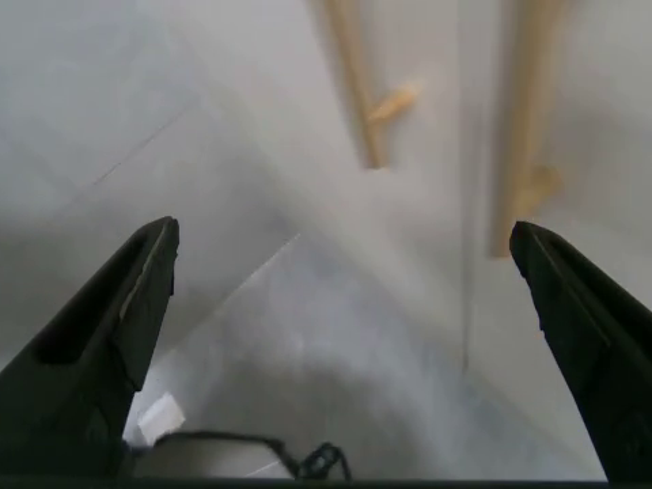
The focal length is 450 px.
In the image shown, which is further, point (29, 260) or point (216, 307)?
point (216, 307)

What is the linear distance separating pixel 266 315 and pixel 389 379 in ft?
0.864

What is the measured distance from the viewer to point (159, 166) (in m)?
0.587

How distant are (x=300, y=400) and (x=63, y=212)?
0.478 metres

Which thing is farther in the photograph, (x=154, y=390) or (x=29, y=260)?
(x=154, y=390)

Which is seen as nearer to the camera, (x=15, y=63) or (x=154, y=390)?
(x=15, y=63)

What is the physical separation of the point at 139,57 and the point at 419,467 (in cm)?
66.8

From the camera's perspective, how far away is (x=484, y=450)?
0.640m

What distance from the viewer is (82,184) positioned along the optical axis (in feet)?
1.756

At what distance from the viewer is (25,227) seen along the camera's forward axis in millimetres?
531

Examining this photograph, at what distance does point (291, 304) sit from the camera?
0.848 m

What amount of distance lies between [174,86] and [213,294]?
0.403 m

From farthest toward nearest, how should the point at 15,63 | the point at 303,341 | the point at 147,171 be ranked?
the point at 303,341 > the point at 147,171 > the point at 15,63

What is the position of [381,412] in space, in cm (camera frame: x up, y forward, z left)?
(-27.1, 71.5, -8.9)

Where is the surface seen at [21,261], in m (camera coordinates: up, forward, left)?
(-0.022, 0.555, 0.391)

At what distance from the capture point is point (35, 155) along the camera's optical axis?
483 millimetres

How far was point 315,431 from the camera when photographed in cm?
73.7

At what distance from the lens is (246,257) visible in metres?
0.809

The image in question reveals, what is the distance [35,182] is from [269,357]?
1.589 feet

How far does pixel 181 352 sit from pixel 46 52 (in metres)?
0.604

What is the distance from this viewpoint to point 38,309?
0.618 metres

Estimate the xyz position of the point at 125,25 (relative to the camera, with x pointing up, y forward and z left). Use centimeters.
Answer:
(23.4, 46.4, 21.4)

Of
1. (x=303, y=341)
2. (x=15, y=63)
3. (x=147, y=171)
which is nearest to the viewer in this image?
(x=15, y=63)
